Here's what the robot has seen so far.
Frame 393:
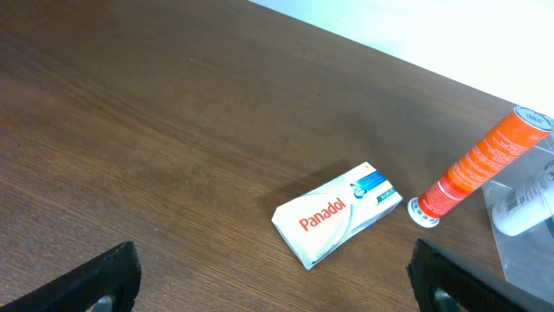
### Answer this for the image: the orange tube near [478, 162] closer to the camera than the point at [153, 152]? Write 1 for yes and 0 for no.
1

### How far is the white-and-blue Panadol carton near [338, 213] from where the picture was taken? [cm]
About 23.8 centimetres.

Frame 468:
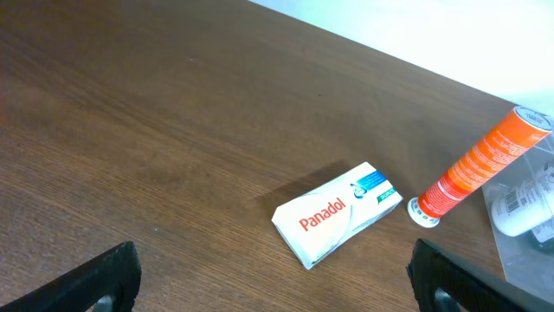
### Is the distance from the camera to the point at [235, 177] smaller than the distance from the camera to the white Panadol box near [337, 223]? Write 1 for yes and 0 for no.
0

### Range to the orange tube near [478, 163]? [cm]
About 22.7 centimetres.

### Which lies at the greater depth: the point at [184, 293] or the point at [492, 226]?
The point at [492, 226].

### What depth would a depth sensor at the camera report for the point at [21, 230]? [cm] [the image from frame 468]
About 19.9 centimetres.

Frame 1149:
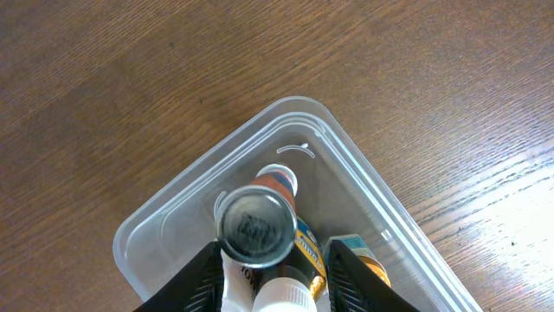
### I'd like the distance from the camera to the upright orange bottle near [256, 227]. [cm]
About 8.9 centimetres.

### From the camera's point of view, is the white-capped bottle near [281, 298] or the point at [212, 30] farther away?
The point at [212, 30].

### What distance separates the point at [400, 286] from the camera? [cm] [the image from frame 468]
About 23.9 centimetres.

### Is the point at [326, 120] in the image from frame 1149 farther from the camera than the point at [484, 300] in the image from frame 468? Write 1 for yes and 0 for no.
1

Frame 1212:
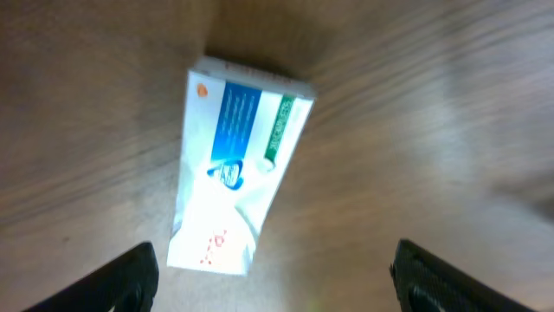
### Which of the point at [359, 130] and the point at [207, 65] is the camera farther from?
The point at [359, 130].

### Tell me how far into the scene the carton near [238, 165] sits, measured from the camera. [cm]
About 12.8 centimetres.

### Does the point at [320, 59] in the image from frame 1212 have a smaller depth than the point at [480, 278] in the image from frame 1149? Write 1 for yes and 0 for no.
1

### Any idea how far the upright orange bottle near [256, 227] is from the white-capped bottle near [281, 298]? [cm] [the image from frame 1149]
About 4.9 centimetres.

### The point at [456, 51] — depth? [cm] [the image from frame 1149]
About 21.7 centimetres.

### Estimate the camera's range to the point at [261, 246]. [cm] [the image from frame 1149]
About 8.8 centimetres.

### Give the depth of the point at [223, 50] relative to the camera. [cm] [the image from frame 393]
About 42.4 centimetres.

